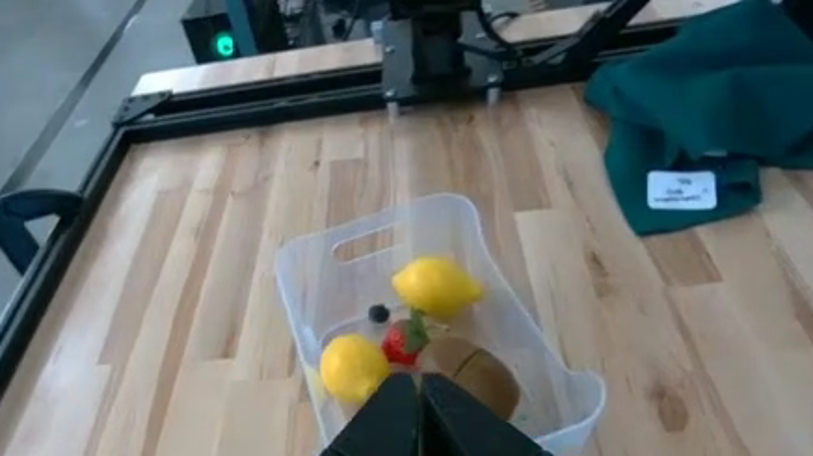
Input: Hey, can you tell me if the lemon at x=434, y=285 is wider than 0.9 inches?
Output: Yep
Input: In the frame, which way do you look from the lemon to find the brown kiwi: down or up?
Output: down
